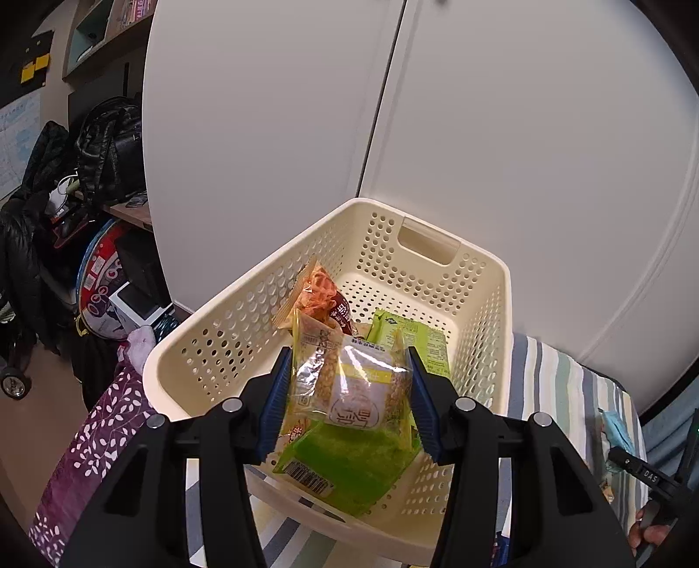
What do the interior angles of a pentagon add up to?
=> The interior angles of a pentagon add up to 540 degrees.
the depth at the orange pack @ x=321, y=297? Use cm. Tell me briefly.
=> The camera is 22.2 cm from the orange pack @ x=321, y=297.
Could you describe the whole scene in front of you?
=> A cream basket with holes in its sides sits on a striped cover, with several colourful packages in it, and my gripper holds a clear and yellow package over it. Behind it are large pale cabinet doors, with dark jackets and assorted belongings to the left. At the lower right, a hand and part of another dark gripper device can be seen.
Report the point-to-point distance between the orange pack @ x=321, y=297 and the green pack @ x=350, y=468. Use cm. Tell me briefly.
=> Close to 13.7 cm.
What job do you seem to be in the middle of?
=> Moving packaged items with a basket
What's the camera's distance to the spot at x=292, y=364? Use cm. Tell me briefly.
=> That's 11.0 cm.
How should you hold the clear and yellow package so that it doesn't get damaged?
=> Grip it gently, without crushing it
